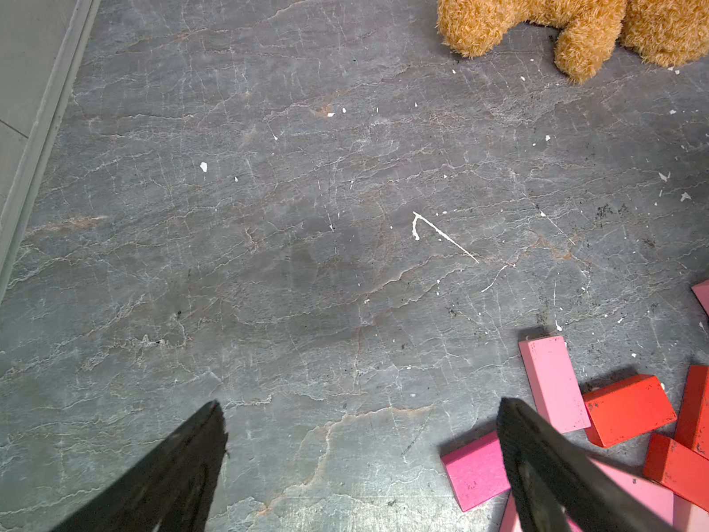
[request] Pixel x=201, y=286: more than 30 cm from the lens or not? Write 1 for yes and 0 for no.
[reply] 0
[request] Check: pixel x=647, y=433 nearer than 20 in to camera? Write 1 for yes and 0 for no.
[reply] 1
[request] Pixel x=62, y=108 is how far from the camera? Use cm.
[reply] 29.9 cm.
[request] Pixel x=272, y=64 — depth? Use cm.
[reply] 30.5 cm.
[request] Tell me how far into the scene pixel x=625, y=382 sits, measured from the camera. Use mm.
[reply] 215 mm.
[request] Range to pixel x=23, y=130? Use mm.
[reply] 341 mm.
